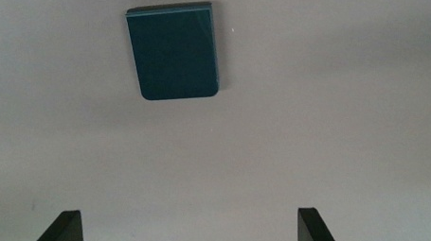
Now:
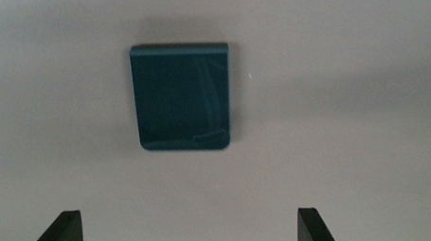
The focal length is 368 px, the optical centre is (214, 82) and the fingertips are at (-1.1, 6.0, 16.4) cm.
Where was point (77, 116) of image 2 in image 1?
[84, 74]
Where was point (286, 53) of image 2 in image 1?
[264, 8]
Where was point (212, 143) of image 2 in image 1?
[204, 90]
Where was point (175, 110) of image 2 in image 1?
[169, 63]
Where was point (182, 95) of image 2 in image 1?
[174, 49]
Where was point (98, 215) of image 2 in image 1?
[110, 161]
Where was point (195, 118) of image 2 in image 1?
[187, 69]
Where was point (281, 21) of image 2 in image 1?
out of view
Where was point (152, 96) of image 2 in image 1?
[148, 52]
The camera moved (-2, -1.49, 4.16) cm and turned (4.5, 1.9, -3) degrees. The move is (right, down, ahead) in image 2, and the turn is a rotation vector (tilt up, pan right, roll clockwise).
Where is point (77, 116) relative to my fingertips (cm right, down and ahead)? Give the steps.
In image 1: (84, 74)
Lens distortion: small
Without the rotation = (84, 74) rotated by (-4.5, -1.9, 3) degrees = (70, 96)
Disparity in y = 96 − 116 = -20 px
Pixels from centre = 96 − 82 = 14 px
Depth = (focal length × move down − pixels from centre × move ahead) ÷ disparity = (368 × (-1.49) − 14 × 4.16) ÷ (-20) = (-548.32 − 58.24) ÷ (-20) = -606.56 ÷ (-20) = 30.3 cm
Right of the camera = (x − centre x) × depth ÷ focal length = (77 − 214) × 30.3 ÷ 368 = -11.3 cm
Down from the camera = (y − centre y) × depth ÷ focal length = (116 − 82) × 30.3 ÷ 368 = 2.8 cm
Offset = (right, down, depth) − fingertips = (-11.3, 2.8, 30.3) − (-1.1, 6.0, 16.4) = (-10.2, -3.2, 13.9) cm
Between the fingers? no
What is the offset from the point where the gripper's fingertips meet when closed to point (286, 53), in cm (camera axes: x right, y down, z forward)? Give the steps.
In image 1: (264, 8)
Lens distortion: small
Without the rotation = (264, 8) rotated by (-4.5, -1.9, 3) degrees = (254, 40)
Disparity in x = 254 − 286 = -32 px
Pixels from centre = 254 − 214 = 40 px
Depth = (focal length × move right − pixels from centre × move ahead) ÷ disparity = (368 × (-2) − 40 × 4.16) ÷ (-32) = (-736 − 166.4) ÷ (-32) = -902.4 ÷ (-32) = 28.2 cm
Right of the camera = (x − centre x) × depth ÷ focal length = (286 − 214) × 28.2 ÷ 368 = 5.5 cm
Down from the camera = (y − centre y) × depth ÷ focal length = (53 − 82) × 28.2 ÷ 368 = -2.2 cm
Offset = (right, down, depth) − fingertips = (5.5, -2.2, 28.2) − (-1.1, 6.0, 16.4) = (6.6, -8.2, 11.8) cm
Between the fingers? no
